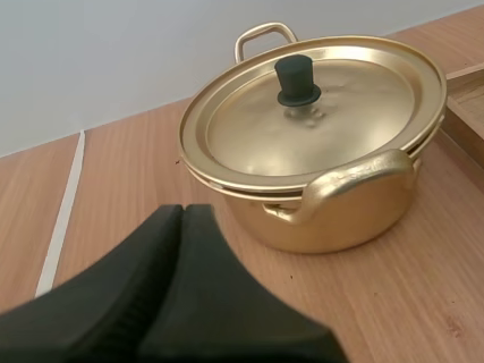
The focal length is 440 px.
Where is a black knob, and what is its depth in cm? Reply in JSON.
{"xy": [296, 81], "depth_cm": 26.7}
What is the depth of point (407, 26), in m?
0.495
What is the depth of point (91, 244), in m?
0.340
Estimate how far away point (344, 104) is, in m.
0.264
